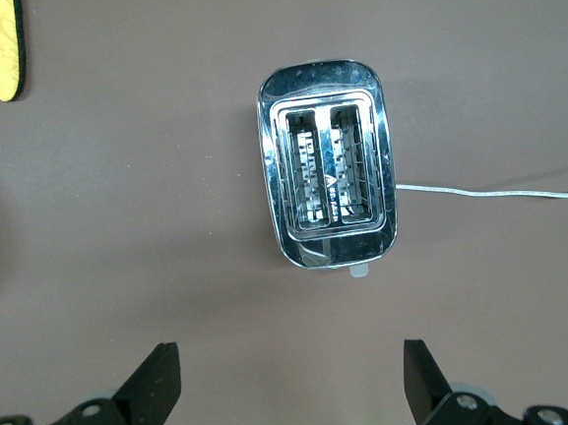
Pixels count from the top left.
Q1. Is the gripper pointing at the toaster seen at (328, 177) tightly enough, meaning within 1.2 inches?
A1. No.

